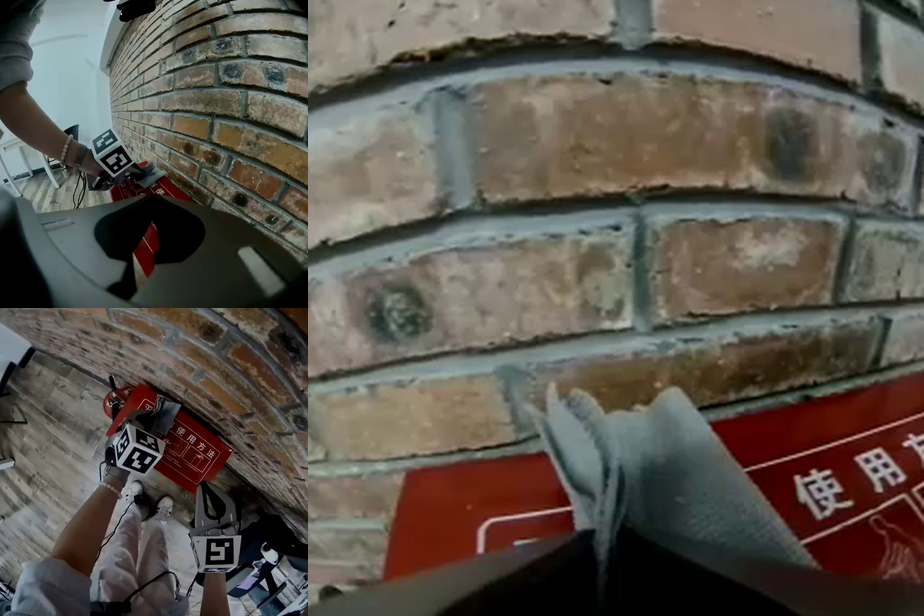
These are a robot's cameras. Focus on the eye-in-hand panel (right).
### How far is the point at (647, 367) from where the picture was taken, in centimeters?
16.6

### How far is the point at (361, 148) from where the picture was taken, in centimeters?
10.2

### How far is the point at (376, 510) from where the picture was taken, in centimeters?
16.1

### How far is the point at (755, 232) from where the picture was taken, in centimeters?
15.2

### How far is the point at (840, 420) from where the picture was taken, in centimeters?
15.2

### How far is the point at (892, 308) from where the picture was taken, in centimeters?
19.4

